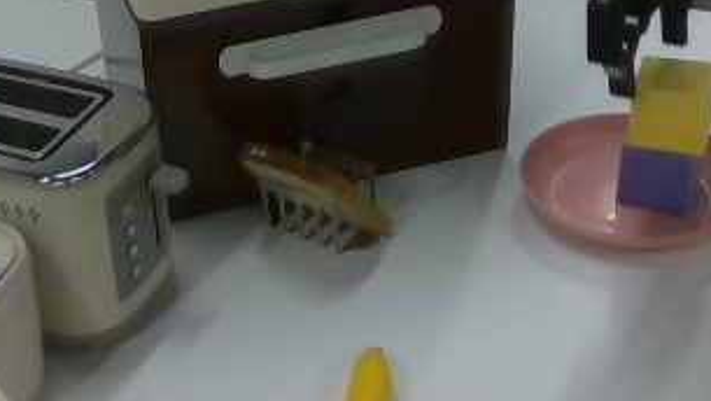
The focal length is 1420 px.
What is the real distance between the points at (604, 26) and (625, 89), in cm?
6.9
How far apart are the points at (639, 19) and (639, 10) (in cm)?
0.8
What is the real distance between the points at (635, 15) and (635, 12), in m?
0.004
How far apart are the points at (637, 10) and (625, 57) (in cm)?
3.9
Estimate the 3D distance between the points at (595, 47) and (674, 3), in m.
0.118
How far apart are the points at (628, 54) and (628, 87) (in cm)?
3.6
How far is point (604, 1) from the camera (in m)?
1.147
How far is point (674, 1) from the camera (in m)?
1.235
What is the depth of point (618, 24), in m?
1.147
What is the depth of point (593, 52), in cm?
117.1
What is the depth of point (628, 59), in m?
1.173
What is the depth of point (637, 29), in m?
1.170
